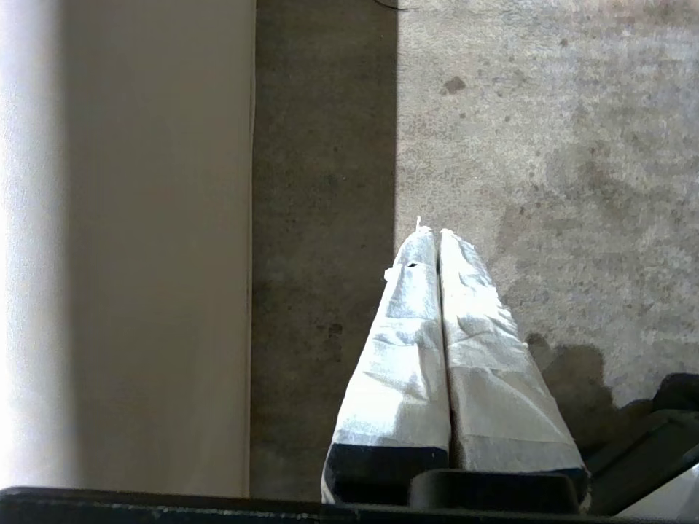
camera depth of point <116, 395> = 21.3 cm
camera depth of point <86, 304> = 19.4 cm
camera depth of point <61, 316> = 18.3 cm
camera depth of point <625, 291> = 54.1 cm
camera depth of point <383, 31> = 57.2 cm
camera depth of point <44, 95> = 17.6 cm
